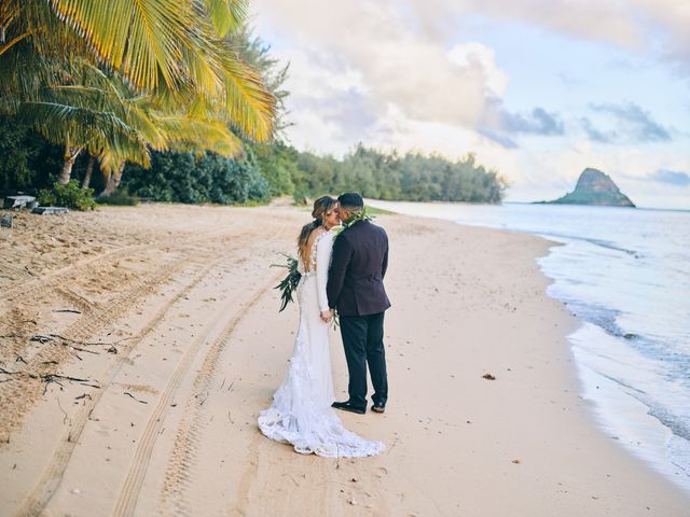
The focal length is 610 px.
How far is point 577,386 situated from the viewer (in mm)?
6898

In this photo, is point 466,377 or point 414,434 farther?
point 466,377

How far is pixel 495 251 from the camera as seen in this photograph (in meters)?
22.2

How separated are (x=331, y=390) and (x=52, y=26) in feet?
20.7

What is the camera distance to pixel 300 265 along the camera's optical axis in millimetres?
5355

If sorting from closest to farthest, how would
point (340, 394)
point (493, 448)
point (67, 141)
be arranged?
point (493, 448) → point (340, 394) → point (67, 141)

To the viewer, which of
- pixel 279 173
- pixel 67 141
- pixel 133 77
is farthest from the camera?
pixel 279 173

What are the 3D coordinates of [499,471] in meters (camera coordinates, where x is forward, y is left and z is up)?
(4.55, -1.15, -1.58)

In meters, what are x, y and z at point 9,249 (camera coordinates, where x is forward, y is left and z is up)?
(9.38, 5.14, 0.14)

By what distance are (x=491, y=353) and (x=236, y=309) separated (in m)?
3.43

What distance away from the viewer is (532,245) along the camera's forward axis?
26.5 m

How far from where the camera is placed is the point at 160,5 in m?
6.80

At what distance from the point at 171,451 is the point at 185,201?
24.4 m

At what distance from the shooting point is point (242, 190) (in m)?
30.2

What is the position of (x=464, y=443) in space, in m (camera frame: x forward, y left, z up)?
(4.96, -0.96, -1.50)

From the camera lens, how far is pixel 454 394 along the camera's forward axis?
20.1 ft

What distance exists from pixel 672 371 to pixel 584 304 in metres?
4.58

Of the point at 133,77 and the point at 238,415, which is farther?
the point at 133,77

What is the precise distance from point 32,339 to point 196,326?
1.89 m

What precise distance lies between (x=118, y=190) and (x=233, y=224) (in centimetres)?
852

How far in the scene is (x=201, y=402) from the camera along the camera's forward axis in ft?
16.6

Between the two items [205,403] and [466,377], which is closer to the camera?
[205,403]

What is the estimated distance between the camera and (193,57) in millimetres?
7969
